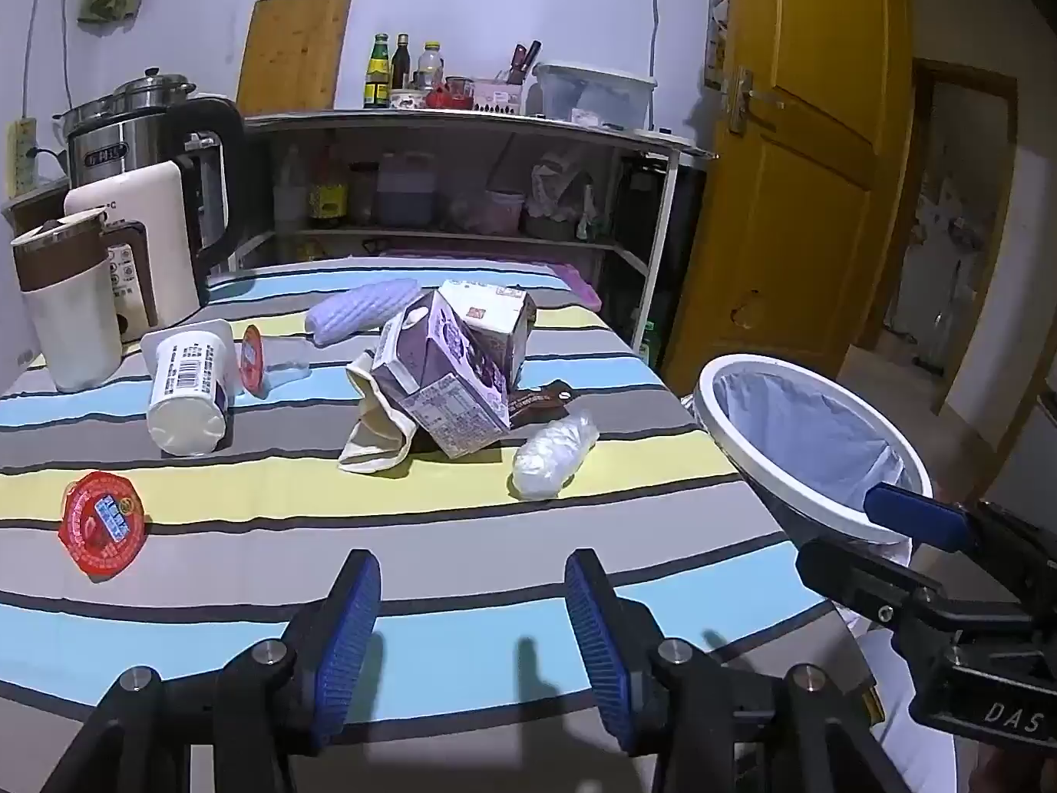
Would cropping away the left half of the photo leave the red lid in it?
Answer: no
In the camera image, the plastic wad is present on which side of the red lid: left or right?
Answer: right
With +z pointing forward from the camera, does the plastic wad have the greater z coordinate compared with the red lid?
Answer: yes
First claim: the red lid is closer to the camera than the plastic wad. Second claim: the plastic wad is closer to the camera than the red lid. Which should be rejected, the first claim or the second claim?
Answer: the second claim
